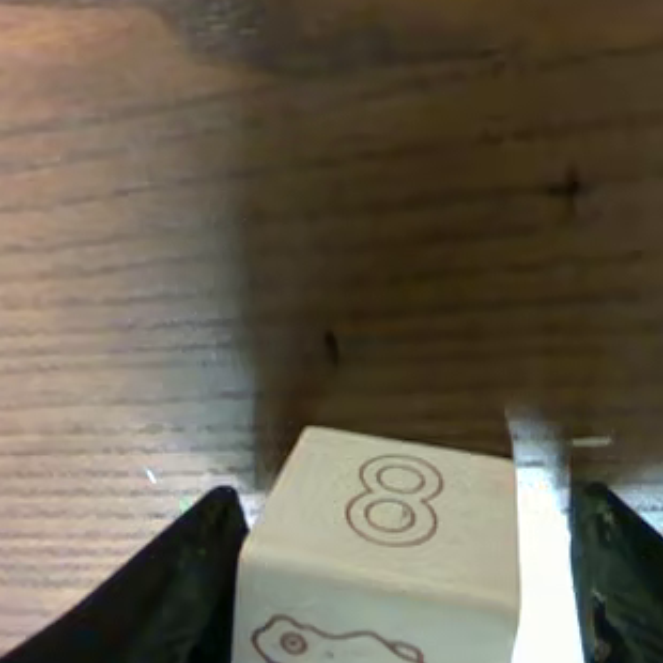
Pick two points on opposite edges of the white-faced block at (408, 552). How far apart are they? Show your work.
Physical span ~ 2.8 cm
Endpoints: (242, 552), (516, 552)
Span in the image = 516 - 242 = 274 px
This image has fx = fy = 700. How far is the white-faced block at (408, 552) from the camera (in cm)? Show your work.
Distance from the camera = focal length * physical span / span in the image = 700 * 2.8 / 274 = 7.2 cm
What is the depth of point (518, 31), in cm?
8.1
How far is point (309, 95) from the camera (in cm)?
8.7
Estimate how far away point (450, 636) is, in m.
0.068
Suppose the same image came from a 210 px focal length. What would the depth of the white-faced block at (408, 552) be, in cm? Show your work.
Distance from the camera = focal length * physical span / span in the image = 210 * 2.8 / 274 = 2.1 cm
